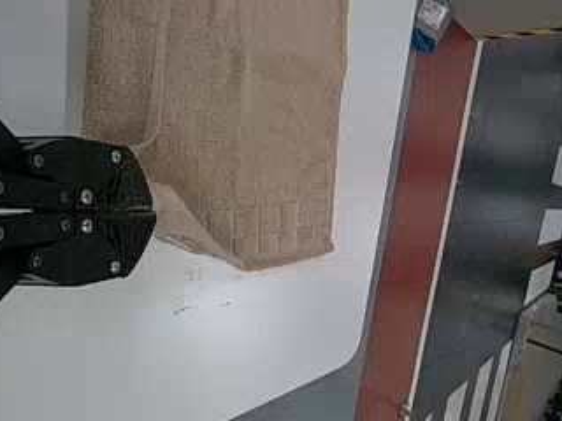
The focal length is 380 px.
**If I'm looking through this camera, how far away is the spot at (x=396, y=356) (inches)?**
approx. 106.9in

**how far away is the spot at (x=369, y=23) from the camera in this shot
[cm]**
approx. 45.7cm

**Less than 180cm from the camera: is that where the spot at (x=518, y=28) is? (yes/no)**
no

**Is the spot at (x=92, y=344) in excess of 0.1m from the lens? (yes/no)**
yes

